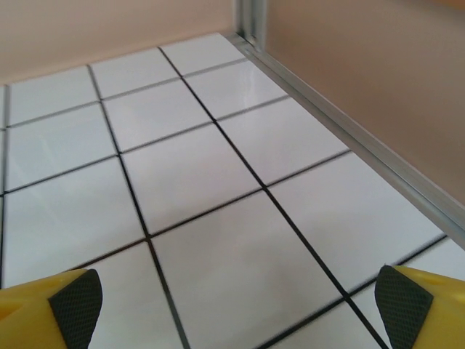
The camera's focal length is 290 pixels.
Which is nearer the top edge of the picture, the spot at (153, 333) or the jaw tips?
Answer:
the jaw tips
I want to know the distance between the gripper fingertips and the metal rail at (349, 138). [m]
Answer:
about 0.233 metres
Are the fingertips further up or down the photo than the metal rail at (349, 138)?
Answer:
down
